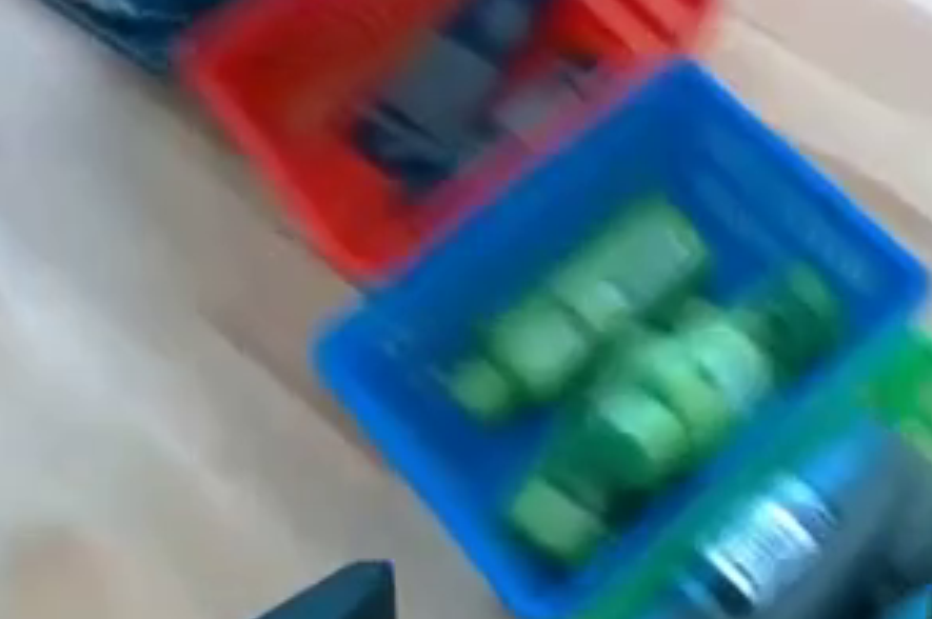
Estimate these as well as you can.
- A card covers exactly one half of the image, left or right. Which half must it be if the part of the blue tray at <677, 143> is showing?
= left
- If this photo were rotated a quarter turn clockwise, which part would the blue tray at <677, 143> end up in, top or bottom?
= bottom
